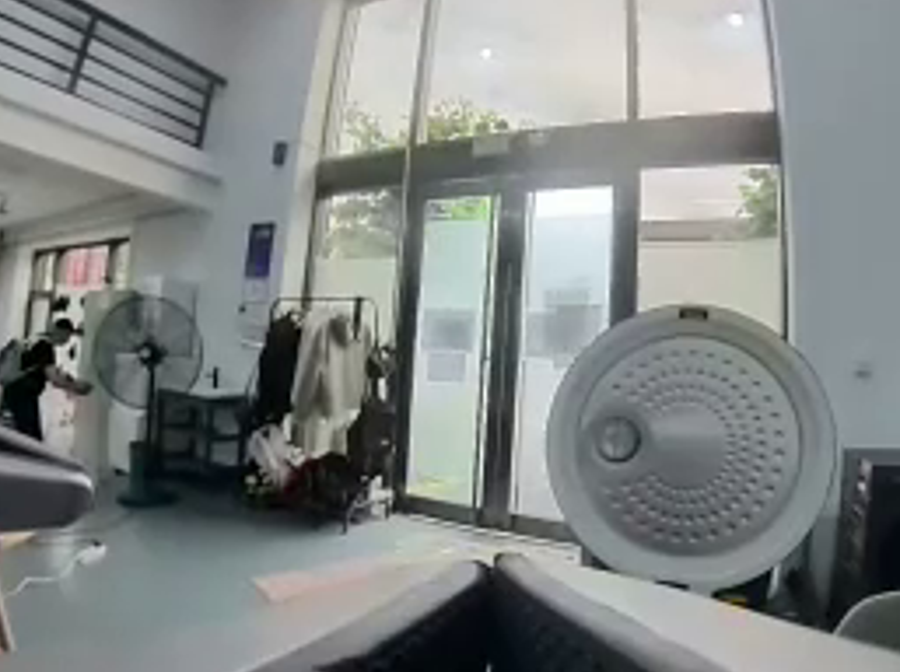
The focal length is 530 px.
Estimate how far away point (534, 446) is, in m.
3.971
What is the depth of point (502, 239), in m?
4.287
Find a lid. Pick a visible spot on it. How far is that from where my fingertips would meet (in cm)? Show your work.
Where the fingertips would meet: at (454, 558), depth: about 10.7 cm
Lid: at (691, 449), depth: about 51.0 cm
Forward = object depth - fingertip depth = 51.0 - 10.7 = 40.3 cm
Right of the fingertips: about 21.2 cm
Down from the fingertips: about 9.0 cm
Total distance = sqrt(forward^2 + right^2 + down^2) = sqrt(40.3^2 + 21.2^2 + 9.0^2) = 46.4 cm
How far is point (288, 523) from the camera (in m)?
3.699
